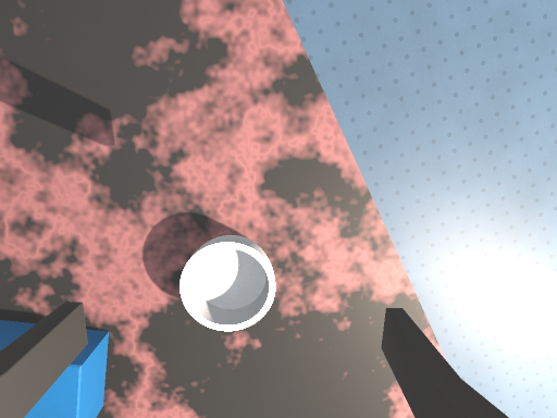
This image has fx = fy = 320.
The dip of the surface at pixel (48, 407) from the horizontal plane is 0 degrees.
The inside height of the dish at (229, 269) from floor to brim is 1.6 cm.
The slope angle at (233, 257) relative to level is 0 degrees.
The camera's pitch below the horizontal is 78 degrees.
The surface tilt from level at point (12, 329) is 90 degrees.
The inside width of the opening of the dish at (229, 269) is 4.3 cm.
